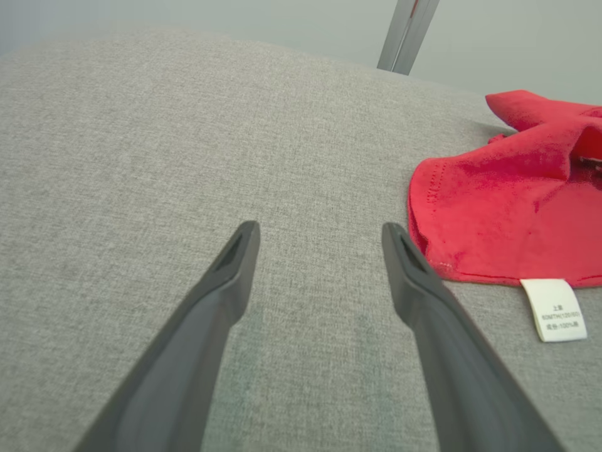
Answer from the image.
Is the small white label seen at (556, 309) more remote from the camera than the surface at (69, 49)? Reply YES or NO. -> NO
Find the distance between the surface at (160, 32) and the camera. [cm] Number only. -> 31.6
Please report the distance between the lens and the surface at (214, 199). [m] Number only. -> 0.169
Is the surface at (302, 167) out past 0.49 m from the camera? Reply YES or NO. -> NO
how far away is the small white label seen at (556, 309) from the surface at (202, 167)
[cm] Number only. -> 20.7
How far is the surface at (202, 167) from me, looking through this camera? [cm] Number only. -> 18.2
